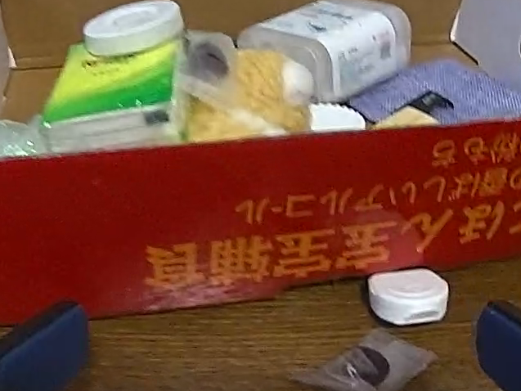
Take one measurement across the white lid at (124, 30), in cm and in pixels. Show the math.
Real span ≈ 4.0 cm
Endpoints: (84, 44), (181, 12)
Apparent span = √((181 - 84)² + (44 - 12)²) = 102 px
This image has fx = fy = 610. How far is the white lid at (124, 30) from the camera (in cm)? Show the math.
Distance = focal length · real span / apparent span = 610 · 4.0 / 102 = 23.9 cm
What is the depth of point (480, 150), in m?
0.194
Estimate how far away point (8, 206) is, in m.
0.164
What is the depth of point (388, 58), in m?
0.338
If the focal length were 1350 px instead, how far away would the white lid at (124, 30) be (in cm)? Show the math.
Distance = focal length · real span / apparent span = 1350 · 4.0 / 102 = 52.9 cm
